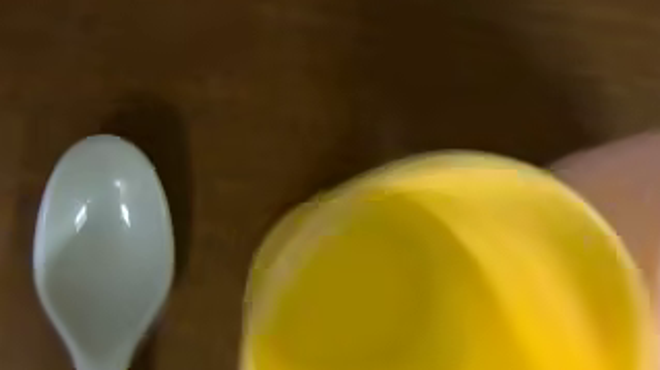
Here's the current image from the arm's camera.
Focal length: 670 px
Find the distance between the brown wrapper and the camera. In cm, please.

brown wrapper not found

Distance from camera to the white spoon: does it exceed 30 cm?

no

